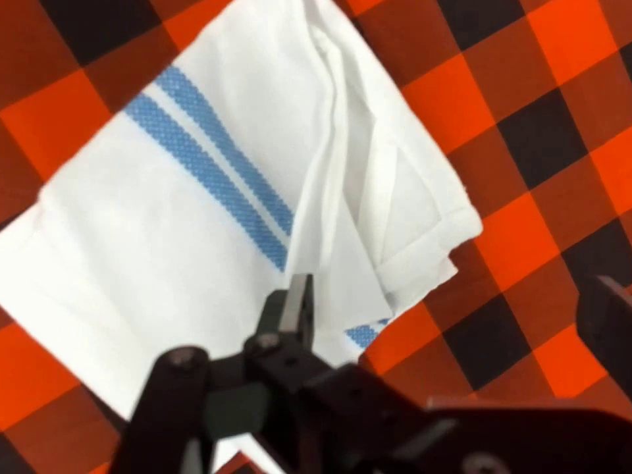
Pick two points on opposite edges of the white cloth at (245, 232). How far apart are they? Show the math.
True span ~ 17.9 cm
Edges: (88, 386), (395, 86)
Span in pixels = sqrt((395 - 88)**2 + (386 - 86)**2) = 429 px
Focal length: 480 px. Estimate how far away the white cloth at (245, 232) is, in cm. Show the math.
Distance = focal length * true span / span in pixels = 480 * 17.9 / 429 = 20.0 cm
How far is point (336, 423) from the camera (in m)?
0.089
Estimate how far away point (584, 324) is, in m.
0.159
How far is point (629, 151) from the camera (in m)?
0.264
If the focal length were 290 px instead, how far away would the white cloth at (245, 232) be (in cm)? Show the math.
Distance = focal length * true span / span in pixels = 290 * 17.9 / 429 = 12.1 cm
